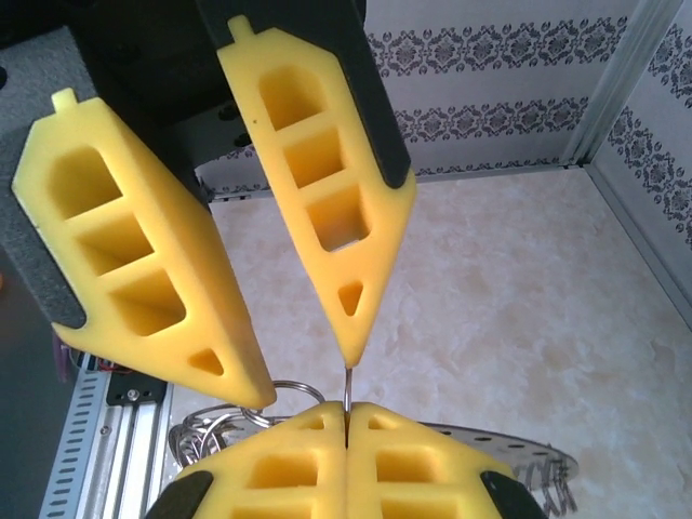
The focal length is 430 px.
- point (477, 230) distance from viewpoint: 695 millimeters.
- point (70, 313) distance from viewpoint: 72 millimeters.
- point (75, 207) distance from viewpoint: 74 millimeters.
- point (313, 421) distance from viewpoint: 82 millimeters.
- point (251, 239) distance from viewpoint: 693 millimeters.
- point (588, 429) distance from viewpoint: 506 millimeters.
- direct distance point (251, 239)–point (313, 421): 632 millimeters.
